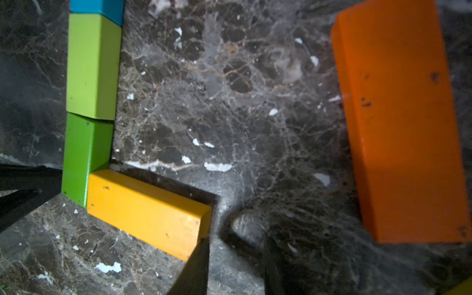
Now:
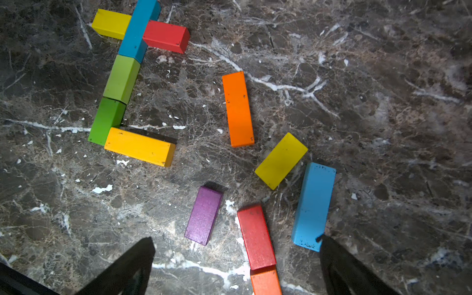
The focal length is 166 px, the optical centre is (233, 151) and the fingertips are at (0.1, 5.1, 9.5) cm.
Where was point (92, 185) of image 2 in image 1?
[94, 258]
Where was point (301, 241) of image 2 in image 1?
out of view
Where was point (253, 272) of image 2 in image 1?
out of view
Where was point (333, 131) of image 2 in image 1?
out of view
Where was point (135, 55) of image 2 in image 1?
[101, 7]
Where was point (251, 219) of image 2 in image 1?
out of view
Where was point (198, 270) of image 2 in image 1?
out of view
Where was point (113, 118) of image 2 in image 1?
[90, 156]
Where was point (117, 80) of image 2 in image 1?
[80, 74]
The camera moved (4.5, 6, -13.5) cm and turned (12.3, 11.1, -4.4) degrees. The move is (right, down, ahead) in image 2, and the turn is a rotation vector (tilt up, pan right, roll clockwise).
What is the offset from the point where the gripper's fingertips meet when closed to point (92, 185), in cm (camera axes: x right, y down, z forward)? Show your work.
Same point in image 1: (94, 258)
Lens distortion: small
Without the rotation = (94, 258) rotated by (-12.3, -11.1, 4.4) degrees = (-30, 339)
Parallax in y = 339 − 185 = 154 px
Pixels from centre = 339 − 151 = 188 px
Depth = (focal length × move down − pixels from centre × move ahead) / parallax = (166 × 6 − 188 × (-13.5)) / 154 = (996 − (-2538)) / 154 = 3534 / 154 = 22.9 cm
Right of the camera ≈ -19.6 cm
Down from the camera ≈ 4.4 cm
Offset = (right, down, depth) − fingertips = (-19.6, 4.4, 22.9) − (0.1, 5.1, 9.5) = (-19.7, -0.7, 13.4) cm
If I closed now, would that point be between the fingertips? no
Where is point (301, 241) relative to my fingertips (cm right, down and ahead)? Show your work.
Same point in image 1: out of view, so can't triangulate
Depth ≈ 18.0 cm
Right of the camera ≈ 7.3 cm
Down from the camera ≈ 9.1 cm
Offset = (right, down, depth) − fingertips = (7.3, 9.1, 18.0) − (0.1, 5.1, 9.5) = (7.2, 4.0, 8.5) cm
If I closed now, would that point be between the fingertips? no
